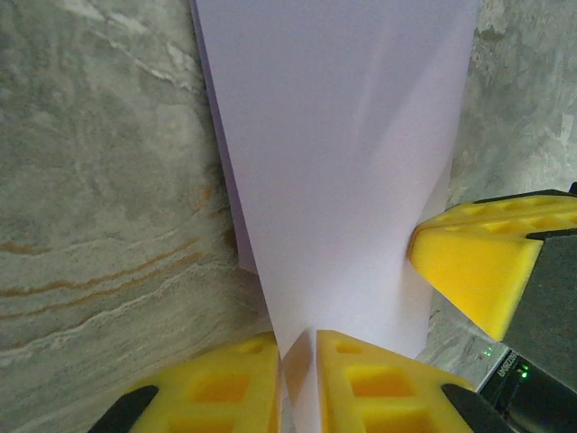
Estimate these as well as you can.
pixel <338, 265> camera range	0.107 m.
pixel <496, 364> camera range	0.320 m.
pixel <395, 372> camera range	0.070 m.
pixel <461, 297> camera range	0.119 m.
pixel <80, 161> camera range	0.055 m.
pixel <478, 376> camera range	0.286 m.
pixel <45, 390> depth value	0.062 m.
